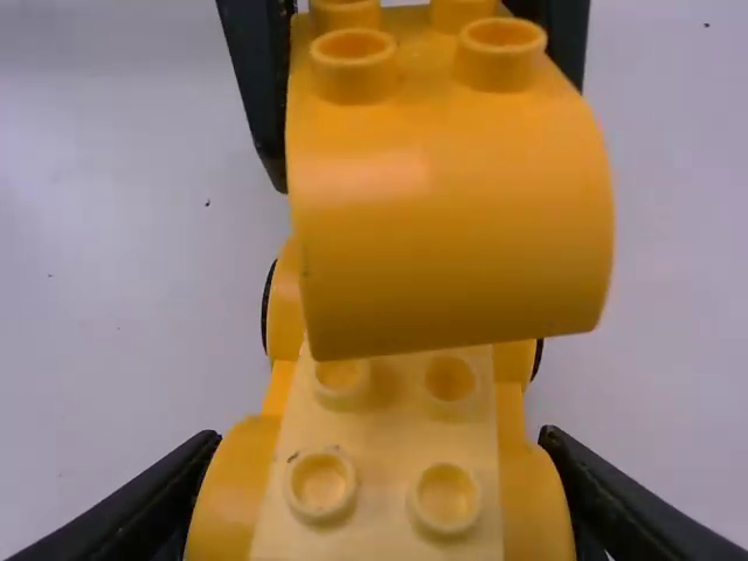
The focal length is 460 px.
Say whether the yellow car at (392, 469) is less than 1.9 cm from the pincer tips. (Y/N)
N
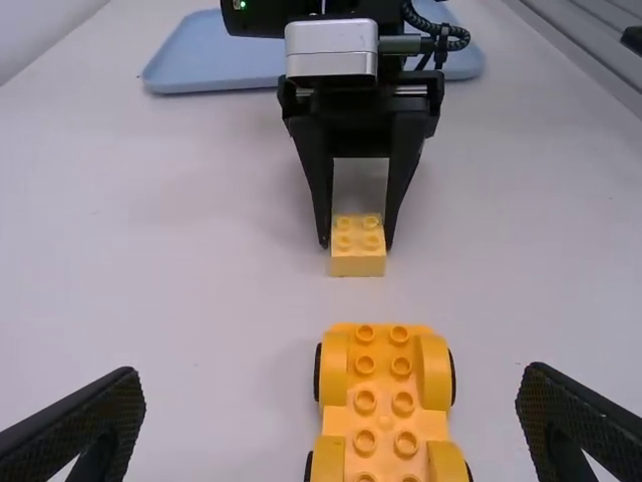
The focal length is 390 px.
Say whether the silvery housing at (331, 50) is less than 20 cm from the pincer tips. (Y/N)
Y
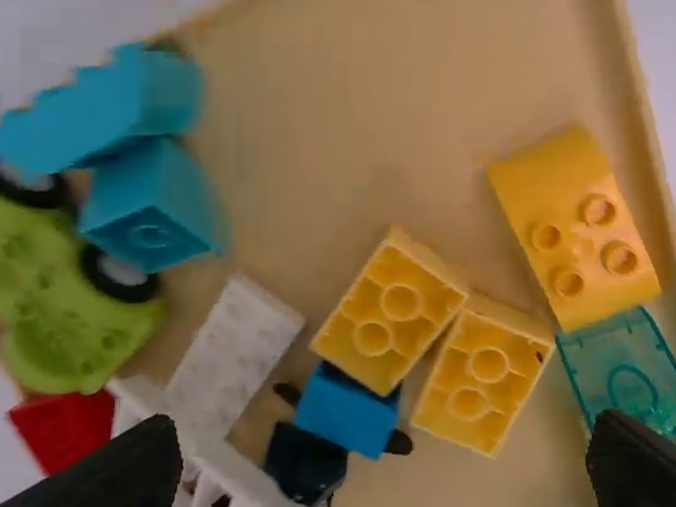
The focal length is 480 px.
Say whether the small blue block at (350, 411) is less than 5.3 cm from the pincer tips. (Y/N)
N
